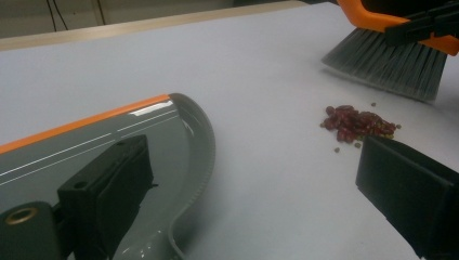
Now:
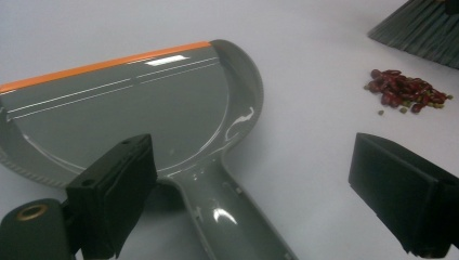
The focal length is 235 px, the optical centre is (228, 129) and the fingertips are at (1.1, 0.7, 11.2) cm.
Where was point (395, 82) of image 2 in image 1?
[348, 118]
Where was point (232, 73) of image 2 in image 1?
[191, 125]
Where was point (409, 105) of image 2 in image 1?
[363, 139]
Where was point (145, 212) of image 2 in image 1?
out of view
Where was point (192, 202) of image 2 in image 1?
out of view
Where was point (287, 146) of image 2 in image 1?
[247, 197]
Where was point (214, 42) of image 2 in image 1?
[172, 95]
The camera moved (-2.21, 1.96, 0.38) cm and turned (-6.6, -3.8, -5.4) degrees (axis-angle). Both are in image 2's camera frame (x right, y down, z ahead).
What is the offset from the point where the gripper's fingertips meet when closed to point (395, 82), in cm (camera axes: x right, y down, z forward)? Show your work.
In image 1: (348, 118)
Lens distortion: small
Without the rotation = (348, 118) rotated by (6.6, 3.8, 5.4) degrees = (371, 102)
Shift in x = 371 − 395 = -24 px
Pixels from centre = 371 − 228 = 143 px
Depth = (focal length × move right − pixels from centre × move ahead) / shift = (235 × (-2.21) − 143 × 0.38) / (-24) = (-519.35 − 54.34) / (-24) = -573.69 / (-24) = 23.9 cm
Right of the camera ≈ 17.2 cm
Down from the camera ≈ -4.8 cm
Offset = (right, down, depth) − fingertips = (17.2, -4.8, 23.9) − (1.1, 0.7, 11.2) = (16.1, -5.5, 12.7) cm
Between the fingers? no
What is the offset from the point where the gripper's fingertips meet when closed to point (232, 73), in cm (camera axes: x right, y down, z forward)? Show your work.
In image 1: (191, 125)
Lens distortion: small
Without the rotation = (191, 125) rotated by (6.6, 3.8, 5.4) degrees = (208, 95)
Shift in x = 208 − 232 = -24 px
Pixels from centre = 208 − 228 = -20 px
Depth = (focal length × move right − pixels from centre × move ahead) / shift = (235 × (-2.21) − (-20) × 0.38) / (-24) = (-519.35 − (-7.6)) / (-24) = -511.75 / (-24) = 21.3 cm
Right of the camera = (x − centre x) × depth / focal length = (232 − 228) × 21.3 / 235 = 0.4 cm
Down from the camera = (y − centre y) × depth / focal length = (73 − 129) × 21.3 / 235 = -5.1 cm
Offset = (right, down, depth) − fingertips = (0.4, -5.1, 21.3) − (1.1, 0.7, 11.2) = (-0.7, -5.8, 10.1) cm
Between the fingers? no
